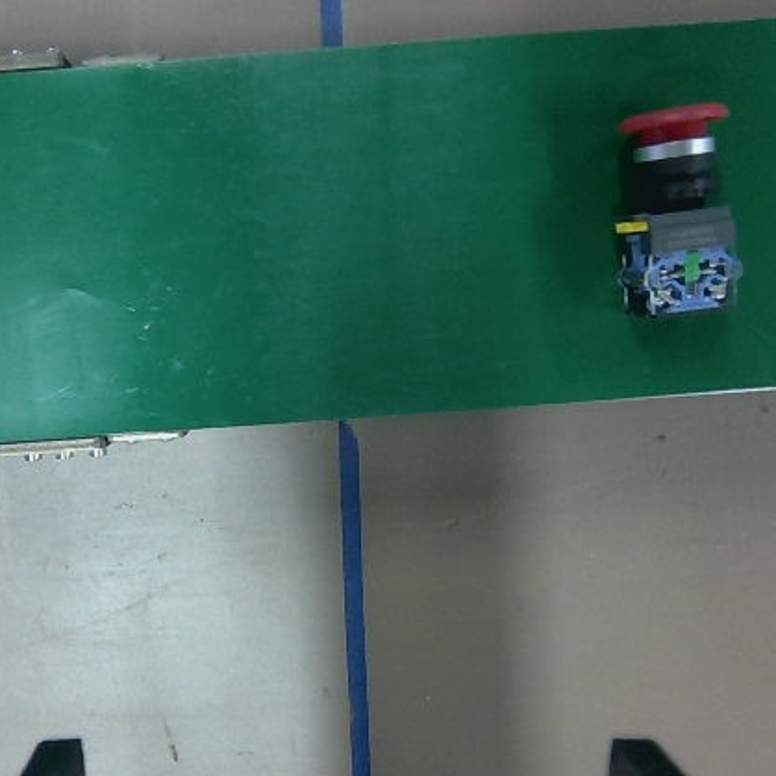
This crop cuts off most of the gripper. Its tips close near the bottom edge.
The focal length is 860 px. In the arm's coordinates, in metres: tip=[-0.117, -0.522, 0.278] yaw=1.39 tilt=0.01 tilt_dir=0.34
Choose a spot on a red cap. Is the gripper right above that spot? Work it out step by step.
Red cap: at (667, 125)
Going straight down, the gripper lands at: (314, 492)
Gap right in the image ≈ 0.137 m
Gap up in the image ≈ 0.157 m
Image right, in the arm's axes = (cos(yaw), sin(yaw)) = (cos(1.39), sin(1.39)) = (0.180, 0.984)
Image up, in the arm's axes = (-sin(yaw), cos(yaw)) = (-0.984, 0.180)
Move = gap right × image right + gap up × image up = 0.137 × (0.180, 0.984) + 0.157 × (-0.984, 0.180) = (-0.130, 0.163) m
Goal = tip + move = (-0.117, -0.522) + (-0.130, 0.163) = (-0.247, -0.359) m
Length of the move = √((-0.130)² + 0.163²) = 0.208 m
Lined up (within 0.02 m)? 0.208 ≥ 0.02, so no
